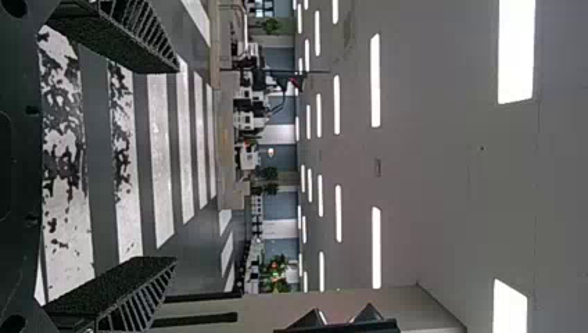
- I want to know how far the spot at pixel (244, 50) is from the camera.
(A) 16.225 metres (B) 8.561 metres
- (B)
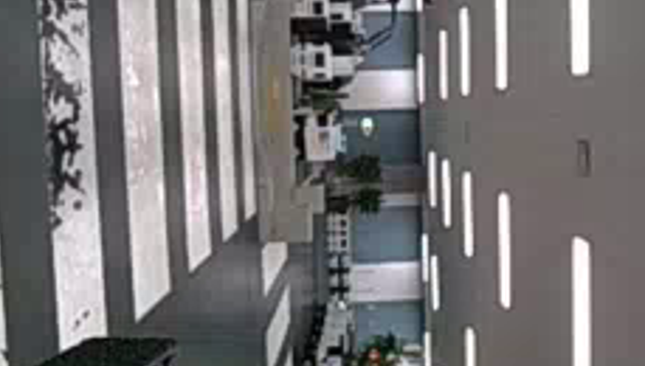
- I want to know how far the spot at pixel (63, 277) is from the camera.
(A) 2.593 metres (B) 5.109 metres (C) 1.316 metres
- (A)
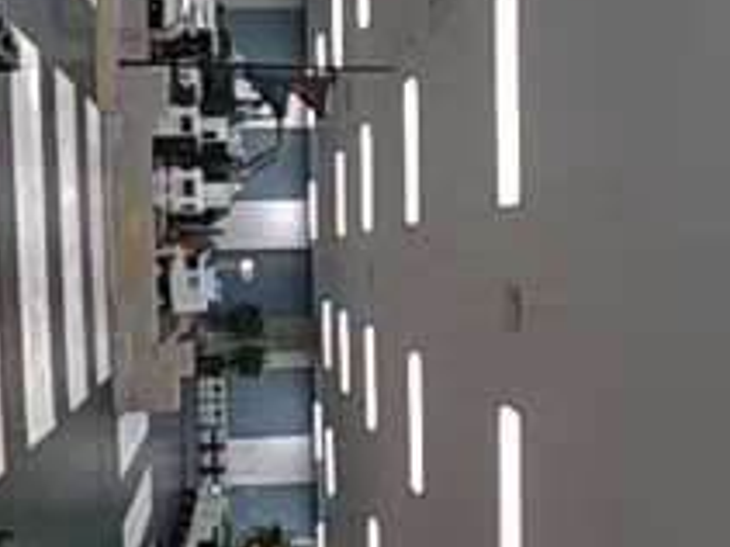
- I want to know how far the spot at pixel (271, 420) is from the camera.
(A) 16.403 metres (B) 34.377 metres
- (A)
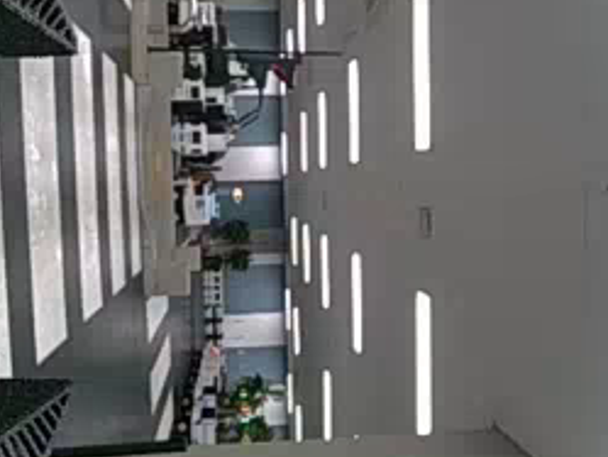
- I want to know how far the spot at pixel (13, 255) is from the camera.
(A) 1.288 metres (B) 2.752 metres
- (B)
